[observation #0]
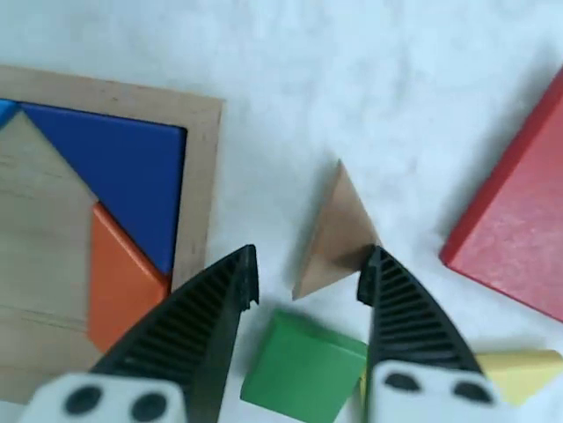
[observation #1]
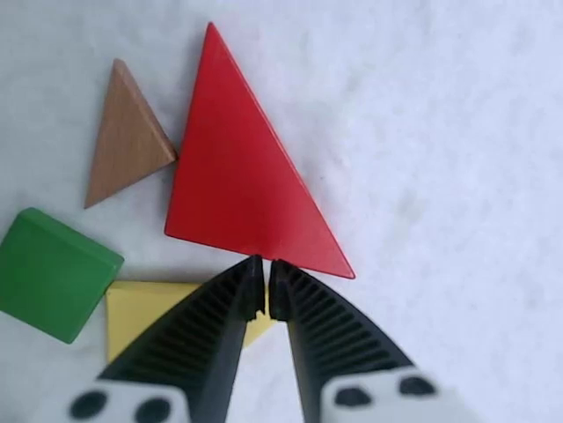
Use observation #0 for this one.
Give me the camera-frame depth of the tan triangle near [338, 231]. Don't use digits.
twelve centimetres

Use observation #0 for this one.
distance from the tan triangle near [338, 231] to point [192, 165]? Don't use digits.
five centimetres

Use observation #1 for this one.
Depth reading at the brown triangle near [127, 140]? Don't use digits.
twelve centimetres

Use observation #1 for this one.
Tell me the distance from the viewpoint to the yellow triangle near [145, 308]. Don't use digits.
thirteen centimetres

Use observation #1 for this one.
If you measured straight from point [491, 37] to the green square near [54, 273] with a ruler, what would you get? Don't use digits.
sixteen centimetres

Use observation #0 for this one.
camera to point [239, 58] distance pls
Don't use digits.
eleven centimetres

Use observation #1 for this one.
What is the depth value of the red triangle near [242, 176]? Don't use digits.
thirteen centimetres

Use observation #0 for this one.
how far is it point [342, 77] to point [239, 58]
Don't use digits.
three centimetres

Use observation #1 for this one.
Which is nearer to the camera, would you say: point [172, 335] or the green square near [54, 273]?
point [172, 335]

